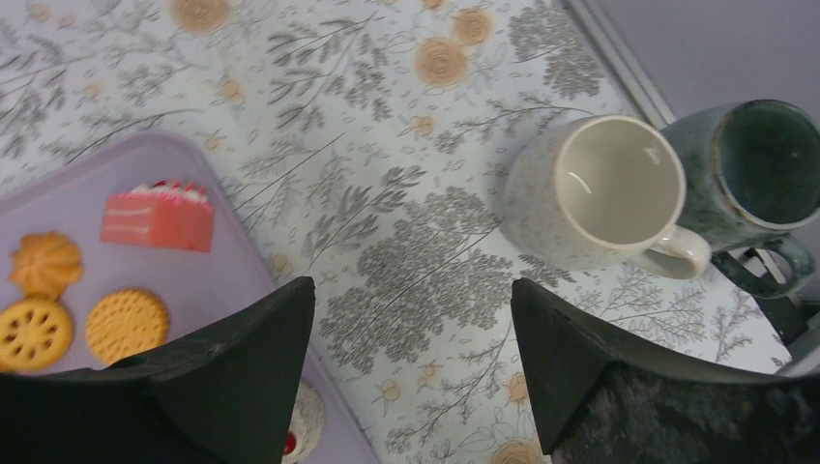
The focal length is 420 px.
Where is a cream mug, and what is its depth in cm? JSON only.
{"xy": [596, 181], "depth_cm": 29.8}
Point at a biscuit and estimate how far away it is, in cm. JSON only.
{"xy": [127, 323], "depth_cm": 26.2}
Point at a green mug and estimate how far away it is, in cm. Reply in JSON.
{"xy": [746, 144], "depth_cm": 27.1}
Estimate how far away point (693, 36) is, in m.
0.318
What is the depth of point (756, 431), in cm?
4.8
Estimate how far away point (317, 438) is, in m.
0.271
